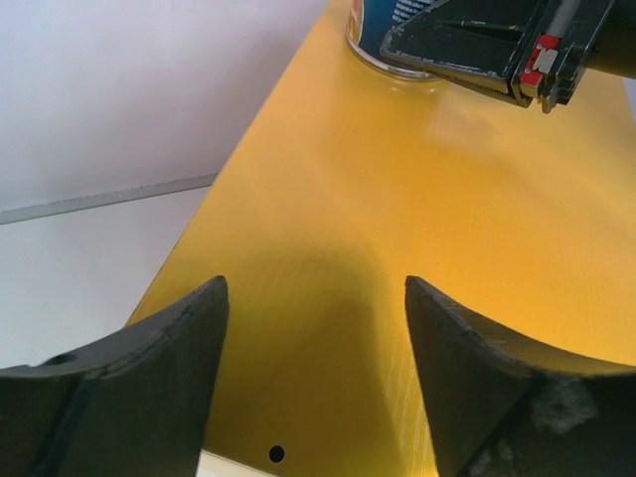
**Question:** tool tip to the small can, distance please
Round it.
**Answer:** Approx. 18cm.

